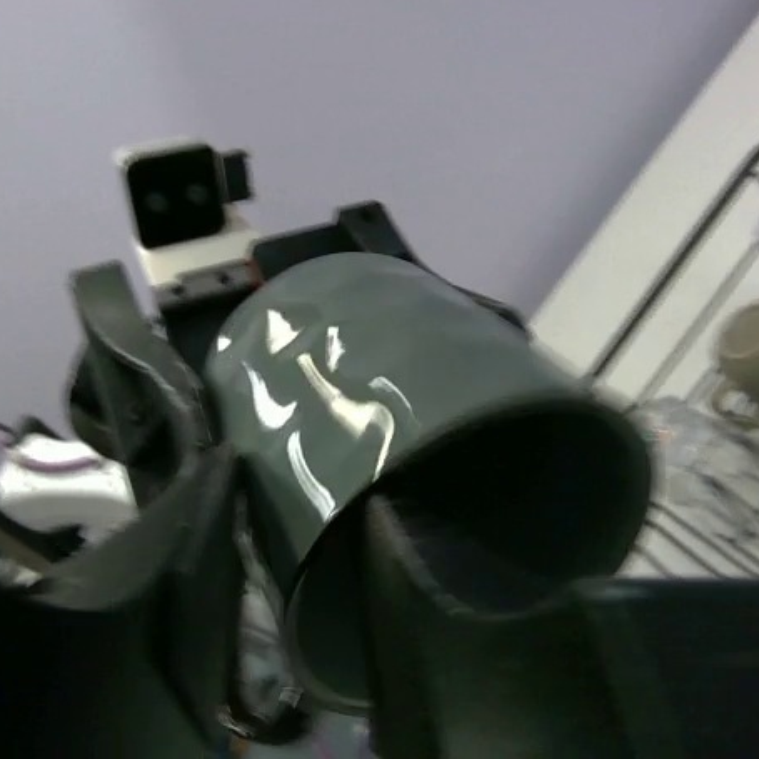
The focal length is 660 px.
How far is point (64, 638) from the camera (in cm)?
3.9
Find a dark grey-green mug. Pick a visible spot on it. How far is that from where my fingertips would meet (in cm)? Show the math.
Where the fingertips would meet: at (292, 448), depth ≈ 14.9 cm
Dark grey-green mug: at (361, 379), depth ≈ 13.1 cm
Forward = object depth − fingertip depth = 13.1 − 14.9 = -1.8 cm
Right of the fingertips ≈ 1.4 cm
Down from the fingertips ≈ -1.6 cm
Straight-line distance = √(forward² + right² + down²) = √((-1.8)² + 1.4² + (-1.6)²) = 2.8 cm
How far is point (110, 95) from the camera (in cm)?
67.9
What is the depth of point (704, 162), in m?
0.629
